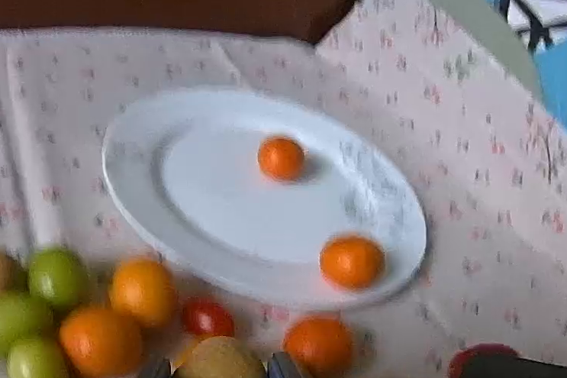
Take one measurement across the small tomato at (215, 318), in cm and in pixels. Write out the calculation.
Real span ≈ 2.3 cm
Edge pixels: (182, 318), (233, 318)
Span in the image = 233 - 182 = 51 px
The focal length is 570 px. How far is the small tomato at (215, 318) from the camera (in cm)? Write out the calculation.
Distance from the camera = focal length × real span / span in the image = 570 × 2.3 / 51 = 25.7 cm
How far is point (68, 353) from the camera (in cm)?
21.3
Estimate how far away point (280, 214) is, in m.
0.335
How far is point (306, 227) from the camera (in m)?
0.330
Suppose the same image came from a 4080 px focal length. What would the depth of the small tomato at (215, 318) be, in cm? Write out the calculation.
Distance from the camera = focal length × real span / span in the image = 4080 × 2.3 / 51 = 184.0 cm
